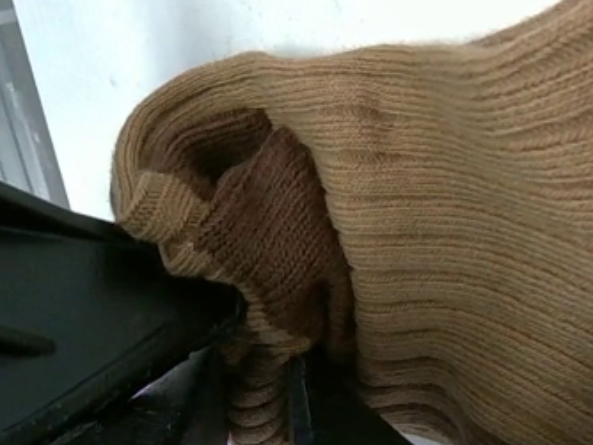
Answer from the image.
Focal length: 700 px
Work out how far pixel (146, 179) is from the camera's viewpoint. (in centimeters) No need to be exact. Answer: approximately 11 cm
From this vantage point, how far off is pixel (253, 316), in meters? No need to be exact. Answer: approximately 0.11 m
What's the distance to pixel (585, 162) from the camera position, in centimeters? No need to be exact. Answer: approximately 8 cm
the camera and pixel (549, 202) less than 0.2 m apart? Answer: yes
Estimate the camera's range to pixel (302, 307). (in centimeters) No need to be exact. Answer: approximately 12 cm
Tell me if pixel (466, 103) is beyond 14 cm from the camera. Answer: no
